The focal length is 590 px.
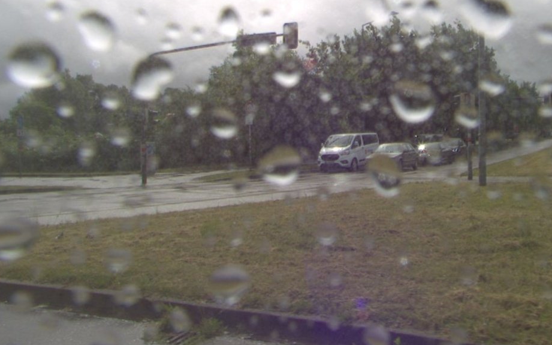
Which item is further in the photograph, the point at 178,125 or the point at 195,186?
the point at 178,125

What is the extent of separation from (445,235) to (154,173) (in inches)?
950

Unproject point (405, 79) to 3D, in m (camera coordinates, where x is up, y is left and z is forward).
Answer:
(6.87, -10.00, 44.23)

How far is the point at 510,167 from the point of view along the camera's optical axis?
89.1 ft

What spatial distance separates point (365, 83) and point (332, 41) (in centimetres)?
359

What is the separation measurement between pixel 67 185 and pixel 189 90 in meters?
13.7

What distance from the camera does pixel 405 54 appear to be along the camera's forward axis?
43.9m

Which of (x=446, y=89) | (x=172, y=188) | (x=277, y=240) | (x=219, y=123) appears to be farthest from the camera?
(x=446, y=89)

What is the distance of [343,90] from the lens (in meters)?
37.9

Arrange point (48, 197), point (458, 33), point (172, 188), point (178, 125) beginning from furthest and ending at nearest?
point (458, 33) → point (178, 125) → point (172, 188) → point (48, 197)

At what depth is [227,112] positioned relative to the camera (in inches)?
1630

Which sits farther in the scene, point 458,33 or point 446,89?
point 458,33

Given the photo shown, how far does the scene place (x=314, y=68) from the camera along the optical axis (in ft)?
123

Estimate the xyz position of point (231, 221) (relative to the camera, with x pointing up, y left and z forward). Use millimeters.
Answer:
(-779, 717, 9990)

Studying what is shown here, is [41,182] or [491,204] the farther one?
[41,182]

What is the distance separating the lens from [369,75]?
44793 mm

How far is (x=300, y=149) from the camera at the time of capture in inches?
1759

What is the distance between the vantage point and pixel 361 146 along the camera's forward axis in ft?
104

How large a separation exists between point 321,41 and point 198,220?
98.4 ft

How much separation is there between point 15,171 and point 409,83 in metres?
29.4

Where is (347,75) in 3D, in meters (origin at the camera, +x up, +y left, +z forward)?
(5.81, -4.48, 36.17)

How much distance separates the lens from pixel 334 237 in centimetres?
800

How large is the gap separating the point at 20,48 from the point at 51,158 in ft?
87.8
